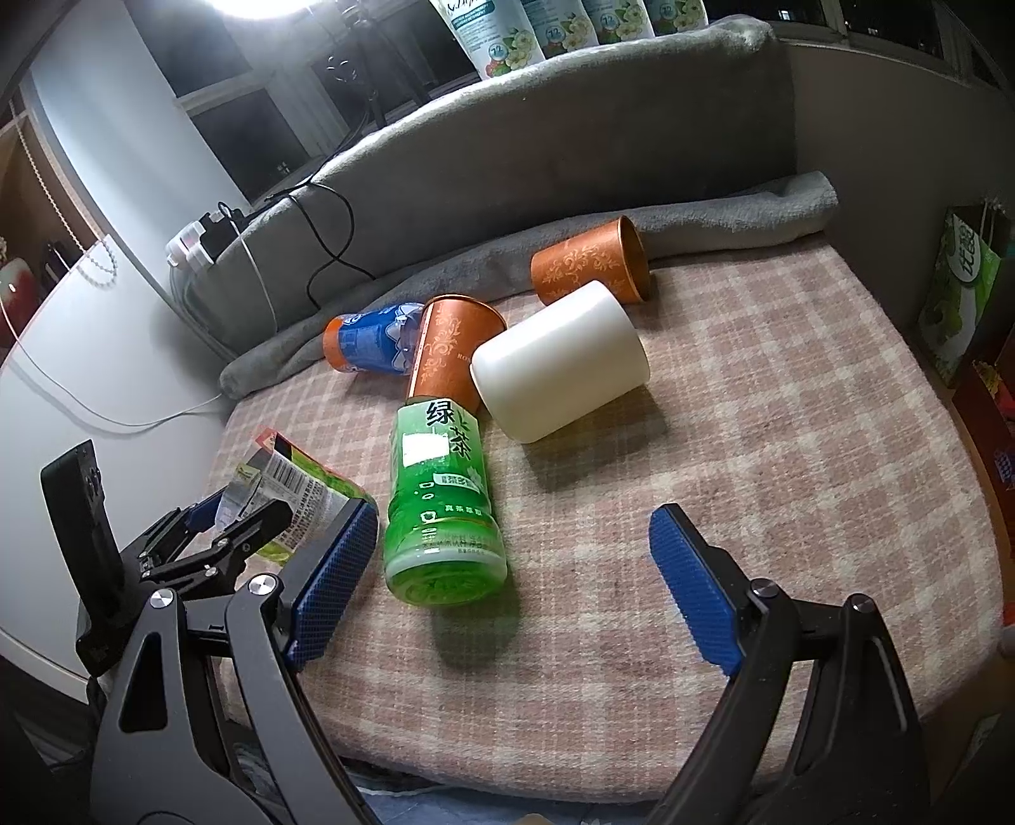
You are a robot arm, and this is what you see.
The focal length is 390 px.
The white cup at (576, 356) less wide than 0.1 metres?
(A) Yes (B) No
A
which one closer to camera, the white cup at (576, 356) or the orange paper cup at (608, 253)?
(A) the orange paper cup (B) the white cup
B
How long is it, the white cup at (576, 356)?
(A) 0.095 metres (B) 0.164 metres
A
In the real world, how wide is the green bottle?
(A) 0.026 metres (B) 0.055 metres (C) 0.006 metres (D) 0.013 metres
B
